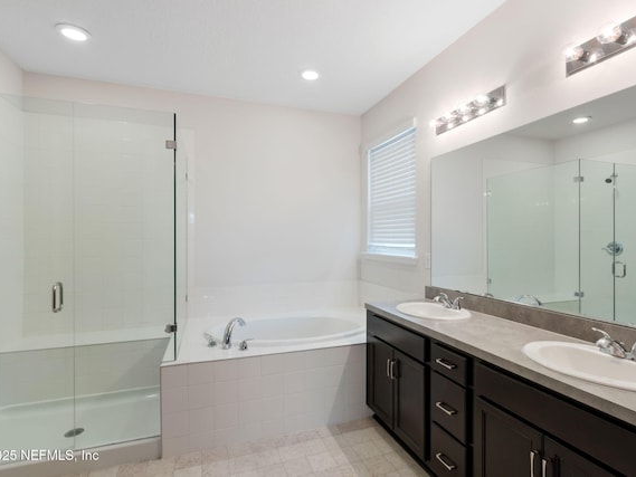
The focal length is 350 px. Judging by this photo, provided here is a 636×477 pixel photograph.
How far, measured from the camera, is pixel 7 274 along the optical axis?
2.47 metres

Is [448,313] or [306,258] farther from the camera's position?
[306,258]

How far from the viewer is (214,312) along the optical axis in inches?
127

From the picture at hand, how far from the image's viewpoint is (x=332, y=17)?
2017 mm

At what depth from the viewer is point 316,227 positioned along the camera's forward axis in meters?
3.54

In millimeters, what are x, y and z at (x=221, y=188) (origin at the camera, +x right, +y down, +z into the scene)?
(-881, -464, 3238)

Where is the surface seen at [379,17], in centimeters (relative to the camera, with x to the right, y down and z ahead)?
(36, -129, 201)

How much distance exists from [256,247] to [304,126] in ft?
4.25

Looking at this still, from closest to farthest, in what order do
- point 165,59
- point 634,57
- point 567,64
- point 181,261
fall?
1. point 634,57
2. point 567,64
3. point 165,59
4. point 181,261

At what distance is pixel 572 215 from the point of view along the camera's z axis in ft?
5.26

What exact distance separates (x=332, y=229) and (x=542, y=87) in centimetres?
224

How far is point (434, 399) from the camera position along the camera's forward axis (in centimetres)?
172

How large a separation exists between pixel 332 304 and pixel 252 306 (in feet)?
2.68

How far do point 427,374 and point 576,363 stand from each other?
26.1 inches

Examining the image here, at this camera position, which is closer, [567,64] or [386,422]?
[567,64]

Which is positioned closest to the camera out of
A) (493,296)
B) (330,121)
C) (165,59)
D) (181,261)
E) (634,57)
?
(634,57)

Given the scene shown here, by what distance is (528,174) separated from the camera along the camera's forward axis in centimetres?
184

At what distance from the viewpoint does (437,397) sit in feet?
5.54

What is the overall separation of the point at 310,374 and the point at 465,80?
220 centimetres

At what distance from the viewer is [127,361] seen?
2680mm

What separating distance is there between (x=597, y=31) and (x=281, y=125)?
2528mm

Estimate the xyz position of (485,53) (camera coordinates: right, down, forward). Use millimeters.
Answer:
(1008, -1113, 2035)

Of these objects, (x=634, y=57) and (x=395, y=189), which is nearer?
(x=634, y=57)
